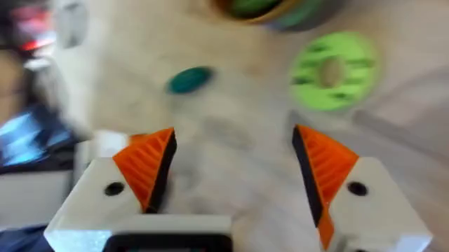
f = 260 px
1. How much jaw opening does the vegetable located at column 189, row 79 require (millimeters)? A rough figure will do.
38 millimetres
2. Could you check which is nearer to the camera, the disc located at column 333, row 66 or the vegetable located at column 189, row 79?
the disc
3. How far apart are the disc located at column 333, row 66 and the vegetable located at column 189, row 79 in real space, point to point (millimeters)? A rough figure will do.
218 millimetres
